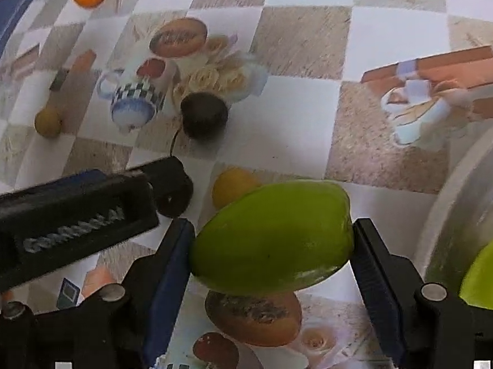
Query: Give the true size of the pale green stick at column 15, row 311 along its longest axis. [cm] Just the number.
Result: No pale green stick in this image.
Query: Roughly how long would you say the green mango at column 273, row 244 is, in cm? Just the number.
Result: 5.2
